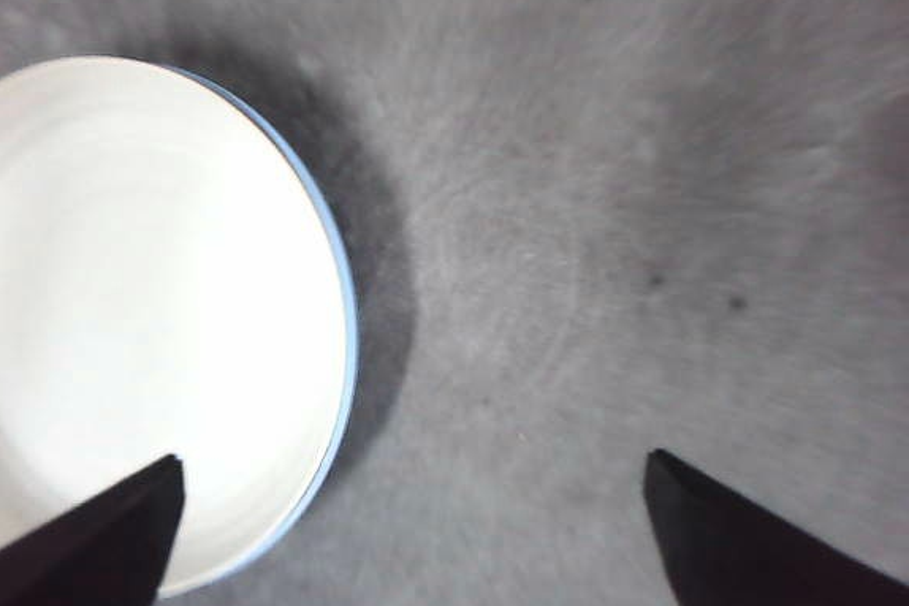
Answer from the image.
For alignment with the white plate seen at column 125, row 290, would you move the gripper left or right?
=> left
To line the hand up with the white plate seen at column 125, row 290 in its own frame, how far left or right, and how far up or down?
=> 12.0 cm left / 3.0 cm down
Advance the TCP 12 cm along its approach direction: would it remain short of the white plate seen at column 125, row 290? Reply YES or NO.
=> YES
